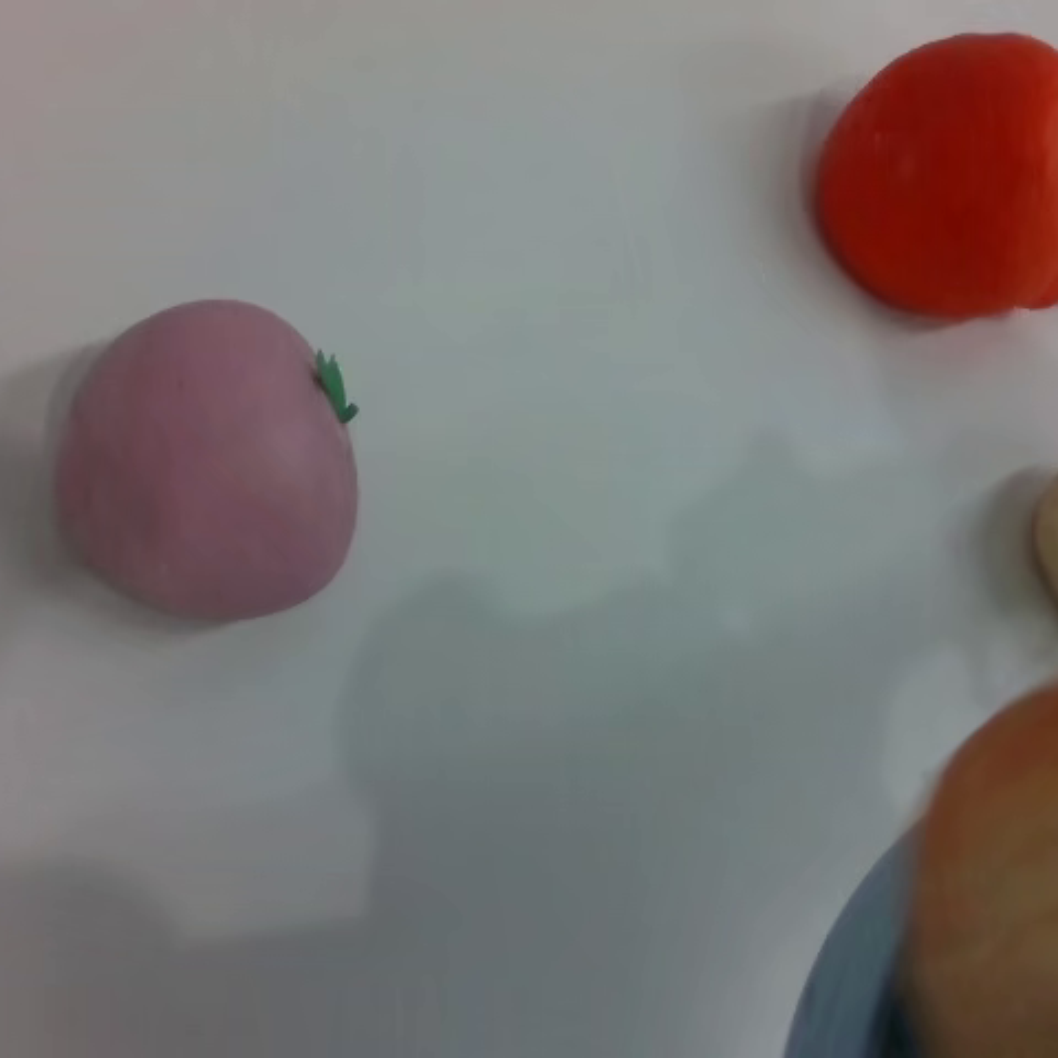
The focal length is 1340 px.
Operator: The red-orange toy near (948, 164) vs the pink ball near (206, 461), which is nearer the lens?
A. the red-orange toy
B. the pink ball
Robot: B. the pink ball
